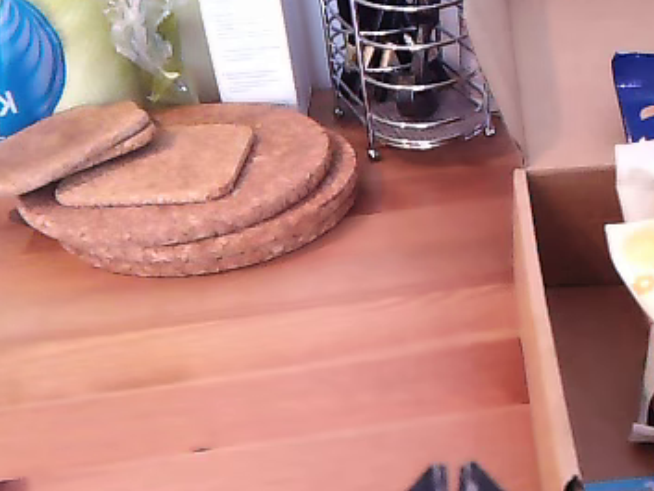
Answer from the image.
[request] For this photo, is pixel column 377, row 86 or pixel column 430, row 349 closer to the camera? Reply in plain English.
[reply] It's pixel column 430, row 349.
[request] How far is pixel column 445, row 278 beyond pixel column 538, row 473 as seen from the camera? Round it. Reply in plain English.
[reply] Looks like 12 centimetres.
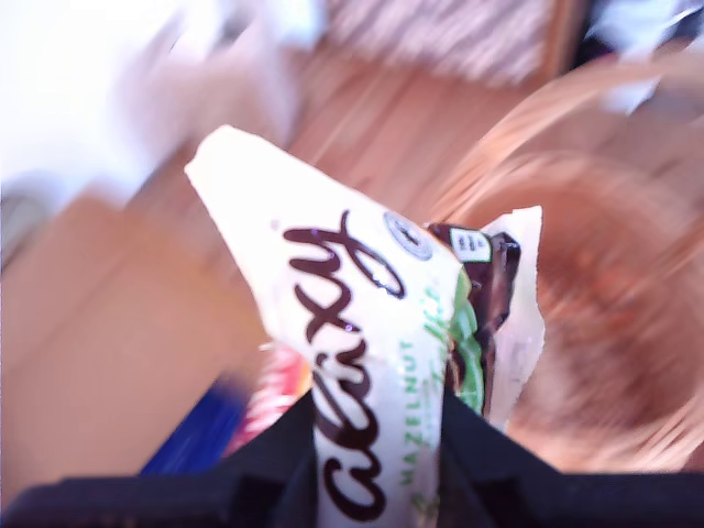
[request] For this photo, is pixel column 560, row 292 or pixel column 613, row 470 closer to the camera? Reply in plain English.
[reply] It's pixel column 613, row 470.
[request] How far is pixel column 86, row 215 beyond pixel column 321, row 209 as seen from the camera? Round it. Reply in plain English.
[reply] Looks like 32 centimetres.
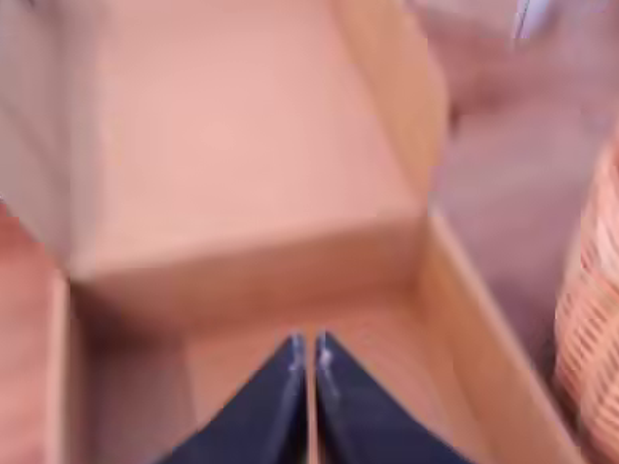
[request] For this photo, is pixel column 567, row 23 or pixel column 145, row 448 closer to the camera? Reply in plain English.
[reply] It's pixel column 145, row 448.
